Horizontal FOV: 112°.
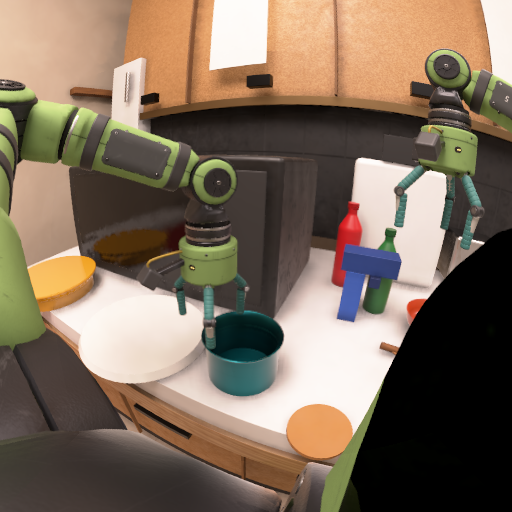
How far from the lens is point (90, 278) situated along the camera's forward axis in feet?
2.216

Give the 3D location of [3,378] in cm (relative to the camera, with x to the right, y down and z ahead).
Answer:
(-5.3, 2.6, 3.2)

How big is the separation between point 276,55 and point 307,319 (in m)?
1.031

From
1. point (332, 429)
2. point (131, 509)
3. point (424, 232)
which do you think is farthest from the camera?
point (424, 232)

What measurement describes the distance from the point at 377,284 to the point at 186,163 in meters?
0.449

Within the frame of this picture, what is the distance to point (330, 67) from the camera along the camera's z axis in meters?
0.818

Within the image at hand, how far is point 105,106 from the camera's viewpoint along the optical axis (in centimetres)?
130.8

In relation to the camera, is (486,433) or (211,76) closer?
(486,433)

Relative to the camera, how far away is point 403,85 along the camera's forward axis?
0.736 meters

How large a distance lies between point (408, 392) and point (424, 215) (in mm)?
816

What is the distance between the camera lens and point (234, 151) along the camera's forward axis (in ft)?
3.809

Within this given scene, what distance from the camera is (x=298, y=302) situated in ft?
2.200

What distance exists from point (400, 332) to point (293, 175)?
0.441 metres

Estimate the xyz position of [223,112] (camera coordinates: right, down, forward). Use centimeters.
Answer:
(-15.5, -68.3, 111.1)

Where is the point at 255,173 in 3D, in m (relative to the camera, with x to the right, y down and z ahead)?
(-0.001, -0.155, 0.475)

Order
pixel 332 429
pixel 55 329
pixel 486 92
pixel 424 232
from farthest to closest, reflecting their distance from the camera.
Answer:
pixel 424 232 → pixel 55 329 → pixel 332 429 → pixel 486 92

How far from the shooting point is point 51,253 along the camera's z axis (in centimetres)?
120.2

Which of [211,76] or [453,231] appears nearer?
[453,231]

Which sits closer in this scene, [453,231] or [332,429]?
[332,429]

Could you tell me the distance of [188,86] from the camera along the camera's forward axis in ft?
3.323

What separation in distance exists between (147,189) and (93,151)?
0.381m

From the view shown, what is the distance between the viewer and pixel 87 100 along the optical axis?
1.169 meters

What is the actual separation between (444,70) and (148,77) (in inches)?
56.85
